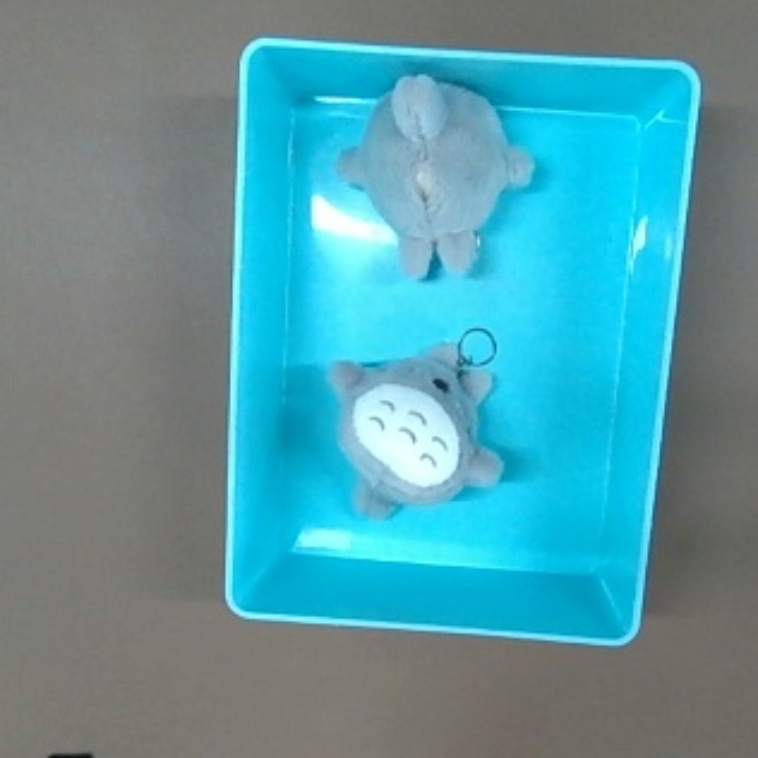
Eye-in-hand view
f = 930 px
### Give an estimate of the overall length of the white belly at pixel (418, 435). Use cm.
Probably 7.0 centimetres.

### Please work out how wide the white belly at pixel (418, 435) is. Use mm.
The white belly at pixel (418, 435): about 48 millimetres.

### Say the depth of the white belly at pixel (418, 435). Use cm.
Around 54.9 centimetres.

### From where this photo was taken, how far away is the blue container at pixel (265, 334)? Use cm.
Around 56.5 centimetres.

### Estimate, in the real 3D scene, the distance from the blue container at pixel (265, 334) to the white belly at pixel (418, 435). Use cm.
11.3 centimetres or so.

